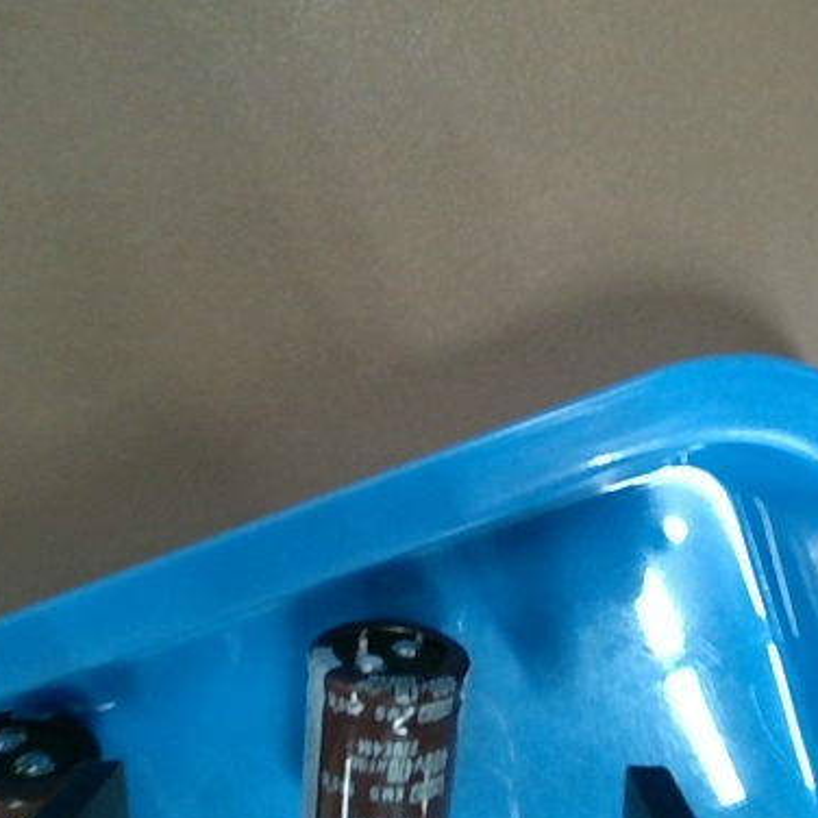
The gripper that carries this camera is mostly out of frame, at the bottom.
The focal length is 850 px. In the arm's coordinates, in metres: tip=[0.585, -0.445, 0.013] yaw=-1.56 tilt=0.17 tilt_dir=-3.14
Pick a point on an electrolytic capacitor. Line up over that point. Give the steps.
Electrolytic capacitor: pixel (381, 755)
Spot straight below the gripper: (376, 811)
Error right in the image ≈ 0.003 m
Error up in the image ≈ 0.021 m
Image right, in the arm's axes = (cos(yaw), sin(yaw)) = (cos(-1.56), sin(-1.56)) = (0.011, -1.000)
Image up, in the arm's axes = (-sin(yaw), cos(yaw)) = (1.000, 0.011)
Move = error right * image right + error up * image up = 0.003 * (0.011, -1.000) + 0.021 * (1.000, 0.011) = (0.021, -0.003) m
New position = tip + move = (0.585, -0.445) + (0.021, -0.003) = (0.606, -0.448) m
Distance to move = sqrt(0.021^2 + (-0.003)^2) = 0.021 m
Lined up to begin with (within 0.02 m)? 0.021 >= 0.02, so no
